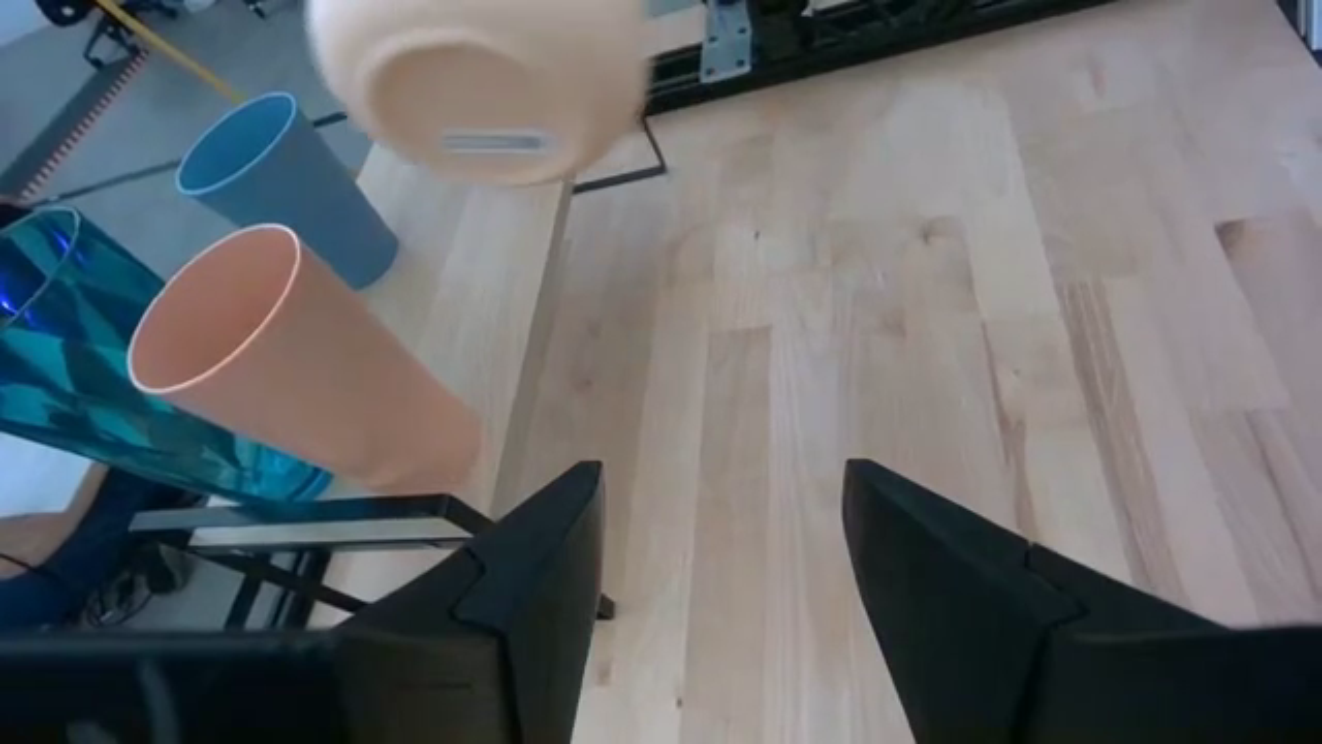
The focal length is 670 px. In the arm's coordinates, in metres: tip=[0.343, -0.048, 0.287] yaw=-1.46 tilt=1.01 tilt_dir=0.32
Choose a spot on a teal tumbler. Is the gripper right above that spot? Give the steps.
Teal tumbler: pixel (79, 290)
Spot straight below the gripper: (868, 740)
Gap right in the image ≈ -0.248 m
Gap up in the image ≈ 0.125 m
Image right, in the arm's axes = (cos(yaw), sin(yaw)) = (cos(-1.46), sin(-1.46)) = (0.111, -0.994)
Image up, in the arm's axes = (-sin(yaw), cos(yaw)) = (0.994, 0.111)
Move = gap right · image right + gap up · image up = -0.248 · (0.111, -0.994) + 0.125 · (0.994, 0.111) = (0.097, 0.260) m
Target = tip + move = (0.343, -0.048) + (0.097, 0.260) = (0.440, 0.212) m
Length of the move = √(0.097² + 0.260²) = 0.278 m
Lined up (within 0.02 m)? 0.278 ≥ 0.02, so no
